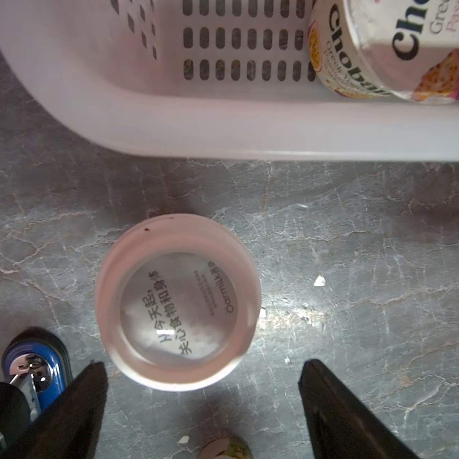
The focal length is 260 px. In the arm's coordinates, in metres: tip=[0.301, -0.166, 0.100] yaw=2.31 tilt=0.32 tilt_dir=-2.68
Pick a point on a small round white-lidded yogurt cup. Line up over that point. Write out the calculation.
Small round white-lidded yogurt cup: at (177, 302)
Going straight down, the gripper lands at: (201, 345)
Error right in the image ≈ -0.010 m
Error up in the image ≈ 0.016 m
Image right, in the arm's axes = (cos(yaw), sin(yaw)) = (cos(2.31), sin(2.31)) = (-0.674, 0.739)
Image up, in the arm's axes = (-sin(yaw), cos(yaw)) = (-0.739, -0.674)
Move = error right × image right + error up × image up = -0.010 × (-0.674, 0.739) + 0.016 × (-0.739, -0.674) = (-0.005, -0.018) m
New position = tip + move = (0.301, -0.166) + (-0.005, -0.018) = (0.296, -0.184) m
Distance to move = √((-0.005)² + (-0.018)²) = 0.019 m
Lined up before the move (within 0.02 m)? 0.019 < 0.02, so yes
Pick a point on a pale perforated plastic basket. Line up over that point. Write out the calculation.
Pale perforated plastic basket: at (236, 135)
Going straight down, the gripper lands at: (201, 345)
Error right in the image ≈ 0.006 m
Error up in the image ≈ 0.077 m
Image right, in the arm's axes = (cos(yaw), sin(yaw)) = (cos(2.31), sin(2.31)) = (-0.674, 0.739)
Image up, in the arm's axes = (-sin(yaw), cos(yaw)) = (-0.739, -0.674)
Move = error right × image right + error up × image up = 0.006 × (-0.674, 0.739) + 0.077 × (-0.739, -0.674) = (-0.061, -0.047) m
New position = tip + move = (0.301, -0.166) + (-0.061, -0.047) = (0.240, -0.213) m
Distance to move = √((-0.061)² + (-0.047)²) = 0.077 m
Lined up before the move (within 0.02 m)? 0.077 ≥ 0.02, so no
